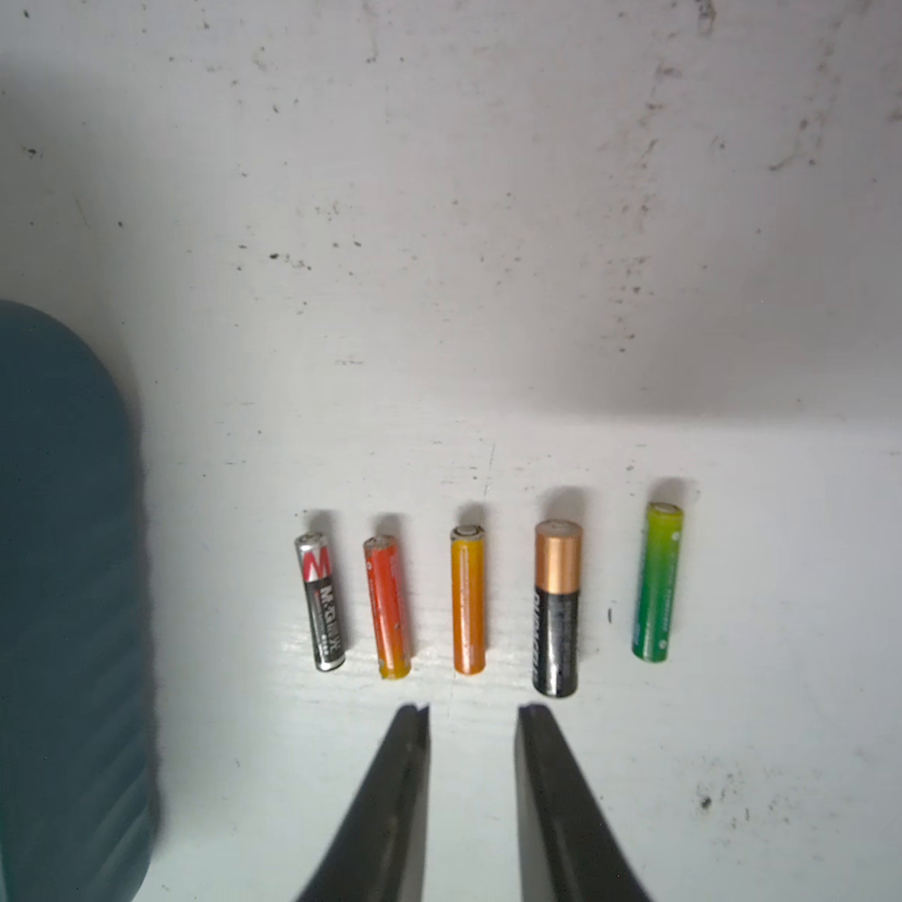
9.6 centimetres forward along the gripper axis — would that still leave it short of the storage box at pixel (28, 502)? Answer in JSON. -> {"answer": false}
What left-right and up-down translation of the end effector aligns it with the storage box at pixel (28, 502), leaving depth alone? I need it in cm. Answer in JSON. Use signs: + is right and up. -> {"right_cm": -10.9, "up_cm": 1.8}
